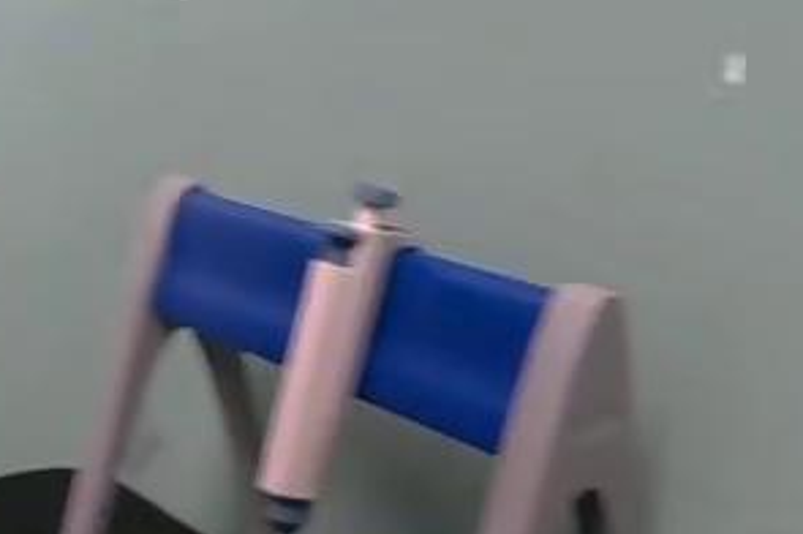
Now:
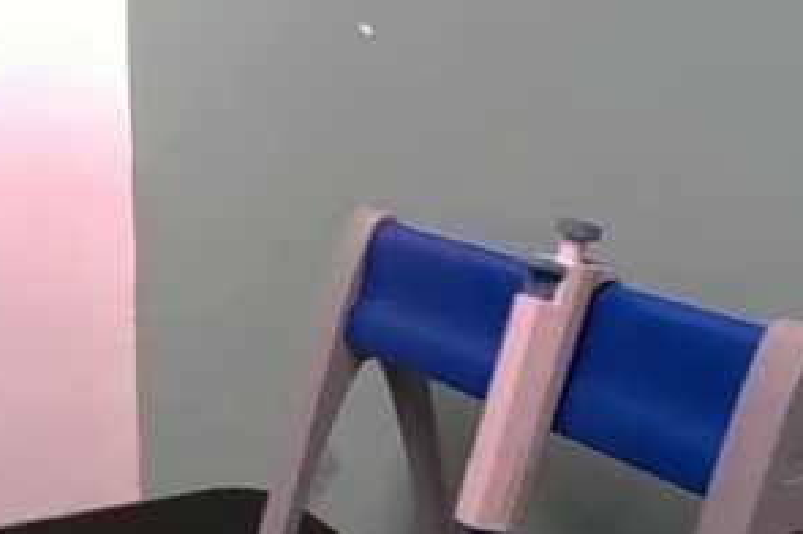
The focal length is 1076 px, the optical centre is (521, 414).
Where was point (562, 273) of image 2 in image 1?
[358, 239]
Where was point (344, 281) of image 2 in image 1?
[150, 251]
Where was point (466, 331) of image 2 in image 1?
[271, 299]
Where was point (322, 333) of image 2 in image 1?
[128, 303]
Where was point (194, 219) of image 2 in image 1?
[4, 189]
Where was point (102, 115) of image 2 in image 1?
out of view
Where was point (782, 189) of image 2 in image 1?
[580, 159]
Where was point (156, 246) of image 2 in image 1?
out of view
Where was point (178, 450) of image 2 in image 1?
out of view
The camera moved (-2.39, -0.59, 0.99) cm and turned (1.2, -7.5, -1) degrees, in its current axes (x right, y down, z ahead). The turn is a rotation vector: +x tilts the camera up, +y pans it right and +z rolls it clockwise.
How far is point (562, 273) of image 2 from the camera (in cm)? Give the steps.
Same point in image 1: (358, 239)
Lens distortion: small
With the camera's turn undone = (358, 239) rotated by (-1.2, 7.5, 1) degrees = (503, 262)
Parallax in x = 503 - 562 = -59 px
Pixels from centre = 503 - 521 = -18 px
Depth = (focal length * move right - pixels from centre * move ahead) / parallax = (1076 * (-2.39) - (-18) * 0.99) / (-59) = (-2571.64 - (-17.82)) / (-59) = -2553.82 / (-59) = 43.3 cm
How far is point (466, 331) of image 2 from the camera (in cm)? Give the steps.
Same point in image 1: (271, 299)
Lens distortion: small
With the camera's turn undone = (271, 299) rotated by (-1.2, 7.5, 1) degrees = (418, 321)
Parallax in x = 418 - 466 = -48 px
Pixels from centre = 418 - 521 = -103 px
Depth = (focal length * move right - pixels from centre * move ahead) / parallax = (1076 * (-2.39) - (-103) * 0.99) / (-48) = (-2571.64 - (-101.97)) / (-48) = -2469.67 / (-48) = 51.5 cm
